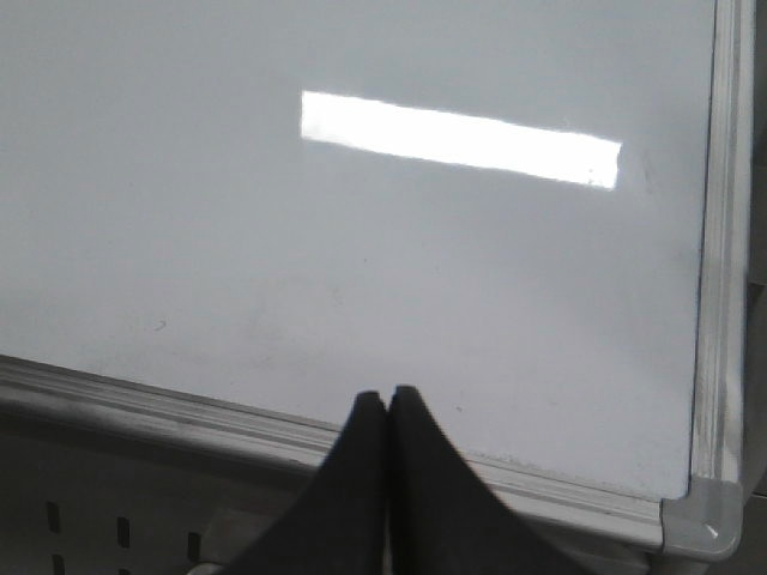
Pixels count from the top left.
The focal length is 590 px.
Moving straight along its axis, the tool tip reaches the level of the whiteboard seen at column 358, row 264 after 14.3 cm.
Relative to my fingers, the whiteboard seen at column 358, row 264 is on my left.
